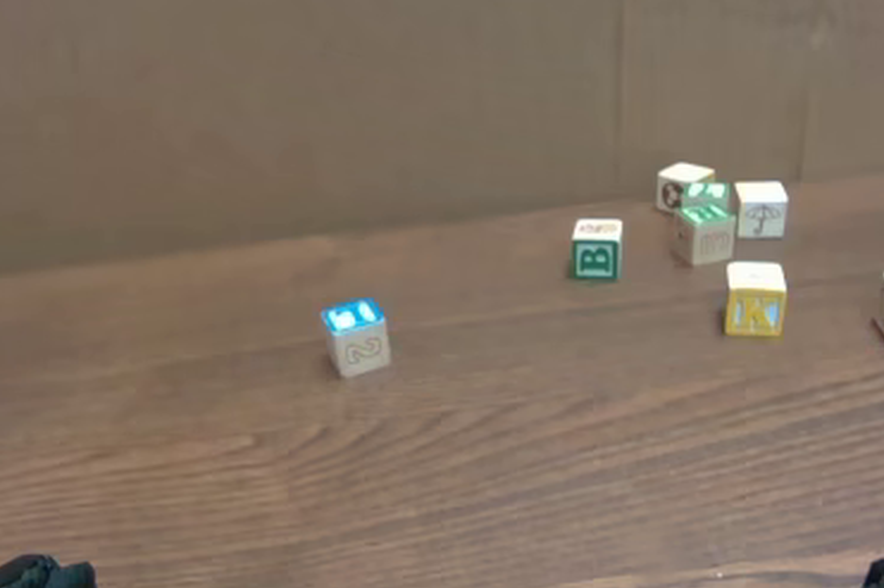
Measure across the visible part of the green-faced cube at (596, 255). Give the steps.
True span ≈ 3.9 cm
Edges: (596, 220), (596, 279)
Apparent span = 279 - 220 = 59 px
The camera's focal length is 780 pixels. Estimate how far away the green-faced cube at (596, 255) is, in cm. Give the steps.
Distance = focal length * true span / apparent span = 780 * 3.9 / 59 = 51.6 cm
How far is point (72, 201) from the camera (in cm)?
63.8
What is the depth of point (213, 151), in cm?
61.4
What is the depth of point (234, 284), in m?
0.57
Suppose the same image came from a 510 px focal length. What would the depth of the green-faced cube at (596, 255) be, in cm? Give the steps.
Distance = focal length * true span / apparent span = 510 * 3.9 / 59 = 33.7 cm
